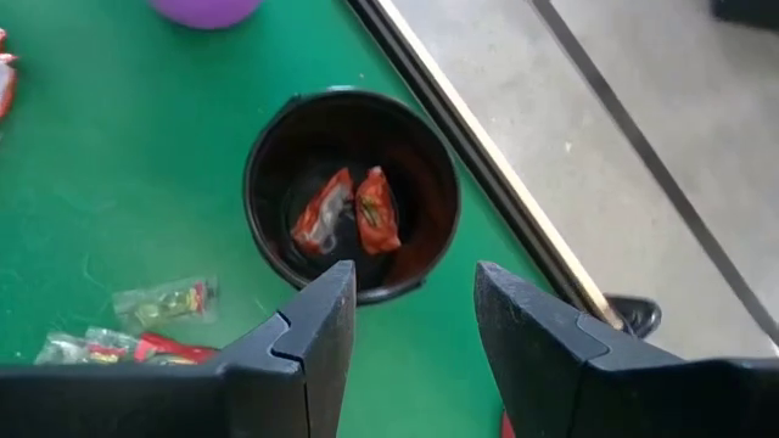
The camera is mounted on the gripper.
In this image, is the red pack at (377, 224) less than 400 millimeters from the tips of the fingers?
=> Yes.
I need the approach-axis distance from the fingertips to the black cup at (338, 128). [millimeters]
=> Something like 229 millimeters.
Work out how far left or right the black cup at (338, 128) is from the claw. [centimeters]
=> Roughly 5.1 centimeters to the left for the black cup at (338, 128).
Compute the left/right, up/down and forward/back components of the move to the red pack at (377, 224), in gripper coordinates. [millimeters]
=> In the end effector's own frame, reaching the red pack at (377, 224) takes a move of 21 millimeters to the left, 79 millimeters down and 241 millimeters forward.
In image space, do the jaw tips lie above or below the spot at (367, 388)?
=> The jaw tips appear above the spot at (367, 388) in the camera image.
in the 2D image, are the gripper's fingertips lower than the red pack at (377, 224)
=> Yes.
